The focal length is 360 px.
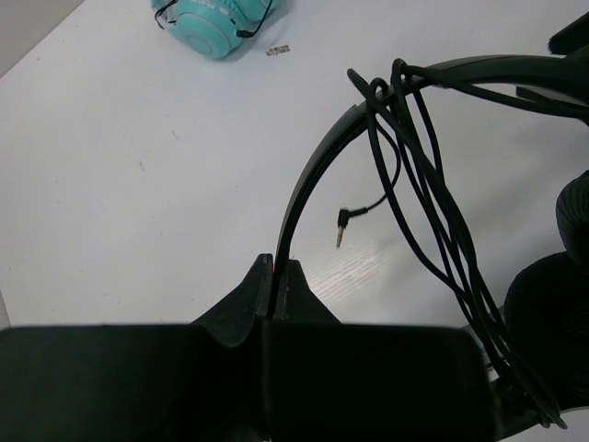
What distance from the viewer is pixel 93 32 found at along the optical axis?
1.846ft

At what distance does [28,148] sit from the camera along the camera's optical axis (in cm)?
57.2

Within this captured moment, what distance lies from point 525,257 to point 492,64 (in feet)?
0.997

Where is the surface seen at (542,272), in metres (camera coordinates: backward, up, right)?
(-0.175, -0.023, 0.121)

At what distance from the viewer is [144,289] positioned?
0.465 metres

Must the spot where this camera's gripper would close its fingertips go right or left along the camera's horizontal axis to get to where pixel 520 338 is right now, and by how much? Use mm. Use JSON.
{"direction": "right", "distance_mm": 113}

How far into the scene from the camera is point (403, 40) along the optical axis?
1.333ft

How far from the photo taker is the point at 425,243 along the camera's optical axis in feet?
1.211

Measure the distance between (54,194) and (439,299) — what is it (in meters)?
0.549

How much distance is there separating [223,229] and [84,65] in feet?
1.213

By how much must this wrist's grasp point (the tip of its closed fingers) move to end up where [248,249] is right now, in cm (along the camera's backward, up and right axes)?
(-27.9, -1.3, -4.9)

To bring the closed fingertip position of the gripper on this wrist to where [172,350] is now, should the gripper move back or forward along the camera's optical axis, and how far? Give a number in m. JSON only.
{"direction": "back", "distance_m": 0.113}

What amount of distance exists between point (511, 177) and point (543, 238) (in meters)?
0.065

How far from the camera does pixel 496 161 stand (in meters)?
0.359

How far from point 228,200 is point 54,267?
11.42 inches

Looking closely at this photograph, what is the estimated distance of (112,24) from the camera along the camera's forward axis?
55.2 centimetres

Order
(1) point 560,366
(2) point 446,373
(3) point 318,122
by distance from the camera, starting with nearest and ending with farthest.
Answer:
(2) point 446,373, (1) point 560,366, (3) point 318,122

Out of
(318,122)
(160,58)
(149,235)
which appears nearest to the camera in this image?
(318,122)

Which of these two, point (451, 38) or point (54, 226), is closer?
point (451, 38)

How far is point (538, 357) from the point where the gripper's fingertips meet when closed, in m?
0.126

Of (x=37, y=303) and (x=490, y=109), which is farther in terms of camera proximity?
(x=37, y=303)

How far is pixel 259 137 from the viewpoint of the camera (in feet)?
1.460

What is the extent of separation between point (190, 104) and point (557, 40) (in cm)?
40.1

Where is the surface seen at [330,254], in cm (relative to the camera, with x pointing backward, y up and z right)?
(-39.7, -3.3, 4.0)

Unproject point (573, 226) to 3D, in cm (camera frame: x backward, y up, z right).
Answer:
(-14.1, -0.1, 11.1)

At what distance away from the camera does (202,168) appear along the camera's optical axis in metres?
0.464

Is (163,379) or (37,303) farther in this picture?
(37,303)
